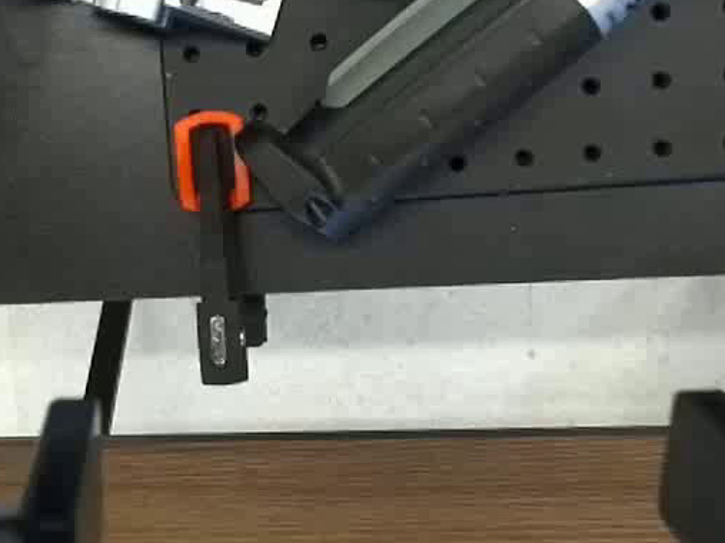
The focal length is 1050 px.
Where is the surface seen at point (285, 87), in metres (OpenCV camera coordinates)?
(-0.033, -0.077, 0.442)

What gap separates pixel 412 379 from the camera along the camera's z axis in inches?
51.84

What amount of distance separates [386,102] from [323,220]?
50mm

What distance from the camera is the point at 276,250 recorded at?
1.490 ft

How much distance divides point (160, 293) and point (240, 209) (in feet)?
0.181

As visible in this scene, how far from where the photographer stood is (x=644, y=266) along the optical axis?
454 millimetres

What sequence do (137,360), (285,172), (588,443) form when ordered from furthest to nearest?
(137,360)
(588,443)
(285,172)

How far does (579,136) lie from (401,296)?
87.0cm

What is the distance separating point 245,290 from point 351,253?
4.8 centimetres

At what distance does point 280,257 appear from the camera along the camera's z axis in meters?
0.455

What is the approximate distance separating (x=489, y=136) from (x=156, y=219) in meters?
0.146

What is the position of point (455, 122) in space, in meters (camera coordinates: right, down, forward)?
(0.033, -0.054, 0.395)

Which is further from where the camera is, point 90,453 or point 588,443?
point 588,443

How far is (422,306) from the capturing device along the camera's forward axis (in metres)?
1.304

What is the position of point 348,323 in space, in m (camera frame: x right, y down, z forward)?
(-0.020, 0.065, 1.309)

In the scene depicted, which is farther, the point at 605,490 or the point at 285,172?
the point at 605,490

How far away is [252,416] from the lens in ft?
4.358

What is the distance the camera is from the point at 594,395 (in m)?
1.314

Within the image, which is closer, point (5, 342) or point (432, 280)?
point (432, 280)

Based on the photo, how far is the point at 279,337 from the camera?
4.308ft

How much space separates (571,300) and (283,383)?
1.186 feet

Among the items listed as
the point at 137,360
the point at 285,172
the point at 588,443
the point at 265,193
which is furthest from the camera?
the point at 137,360

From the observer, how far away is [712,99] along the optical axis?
0.435 metres
